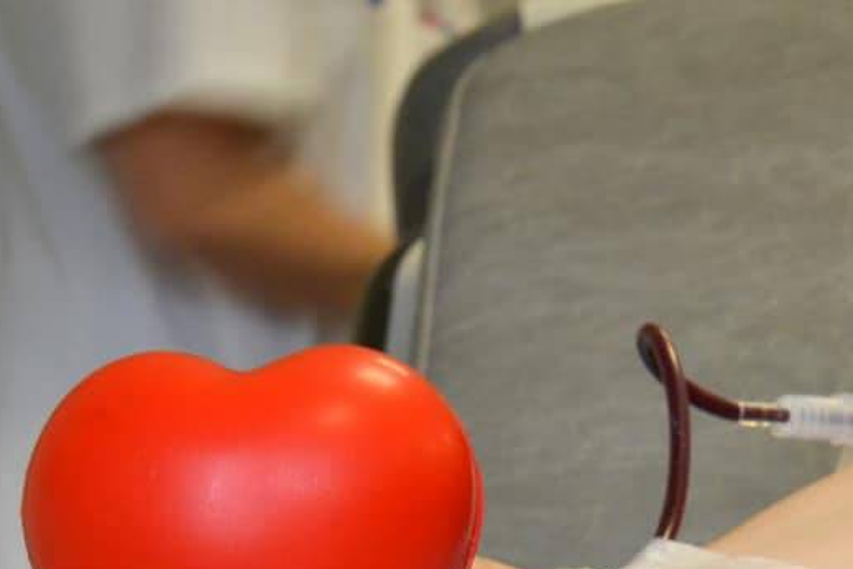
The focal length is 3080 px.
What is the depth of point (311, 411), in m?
0.498
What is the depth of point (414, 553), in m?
0.502
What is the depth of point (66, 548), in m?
0.500
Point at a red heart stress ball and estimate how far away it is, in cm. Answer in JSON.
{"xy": [257, 507], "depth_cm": 49.1}
